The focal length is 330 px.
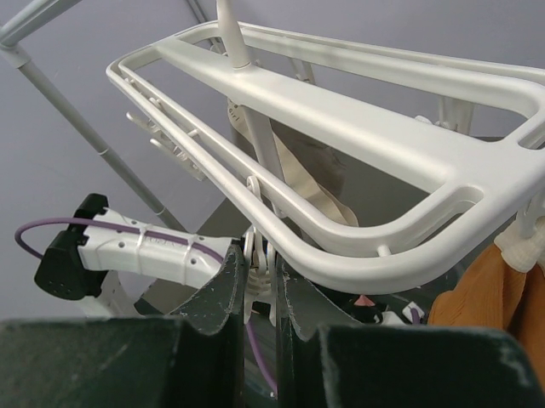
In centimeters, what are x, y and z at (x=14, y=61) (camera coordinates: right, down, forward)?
(-34.2, -19.3, 43.7)

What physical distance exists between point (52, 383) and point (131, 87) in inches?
11.11

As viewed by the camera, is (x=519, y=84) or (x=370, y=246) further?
(x=519, y=84)

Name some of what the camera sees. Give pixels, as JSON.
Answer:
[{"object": "hanger", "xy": [358, 127]}, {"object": "small white clip", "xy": [257, 285]}]

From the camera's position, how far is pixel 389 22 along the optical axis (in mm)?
703

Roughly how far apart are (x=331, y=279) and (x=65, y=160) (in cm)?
86.7

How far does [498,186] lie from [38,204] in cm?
90.2

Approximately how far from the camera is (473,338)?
0.112 ft

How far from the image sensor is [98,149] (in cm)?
54.7

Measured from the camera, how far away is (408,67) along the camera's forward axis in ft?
0.677

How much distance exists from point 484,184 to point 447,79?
0.328 ft

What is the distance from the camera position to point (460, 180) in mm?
121

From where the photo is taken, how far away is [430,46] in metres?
0.690

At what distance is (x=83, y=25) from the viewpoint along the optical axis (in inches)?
30.55

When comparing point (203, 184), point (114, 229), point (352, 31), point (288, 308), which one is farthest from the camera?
point (203, 184)

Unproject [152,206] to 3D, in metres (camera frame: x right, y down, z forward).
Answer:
(-0.230, 0.000, 0.639)

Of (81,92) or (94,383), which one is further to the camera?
(81,92)

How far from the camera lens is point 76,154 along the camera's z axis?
0.807m
